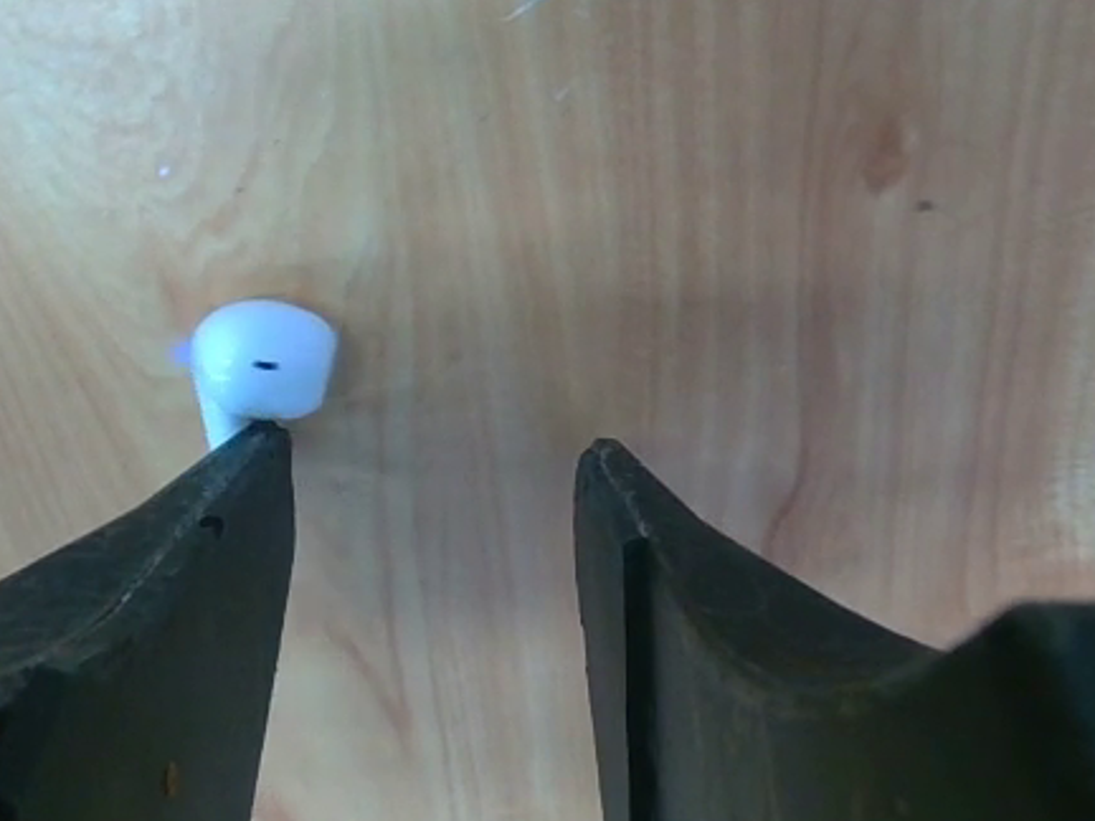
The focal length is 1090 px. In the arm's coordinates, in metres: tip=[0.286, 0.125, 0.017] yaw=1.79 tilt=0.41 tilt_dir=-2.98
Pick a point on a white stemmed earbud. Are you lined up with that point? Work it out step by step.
White stemmed earbud: pixel (264, 343)
Where the gripper would land: (430, 441)
Offset right in the image ~ -0.021 m
Offset up in the image ~ 0.017 m
Image right, in the arm's axes = (cos(yaw), sin(yaw)) = (cos(1.79), sin(1.79)) = (-0.217, 0.976)
Image up, in the arm's axes = (-sin(yaw), cos(yaw)) = (-0.976, -0.217)
Move = offset right * image right + offset up * image up = -0.021 * (-0.217, 0.976) + 0.017 * (-0.976, -0.217) = (-0.012, -0.024) m
Goal = tip + move = (0.286, 0.125) + (-0.012, -0.024) = (0.274, 0.101) m
Distance to move = sqrt((-0.012)**2 + (-0.024)**2) = 0.027 m
Lined up (within 0.02 m)? 0.027 >= 0.02, so no
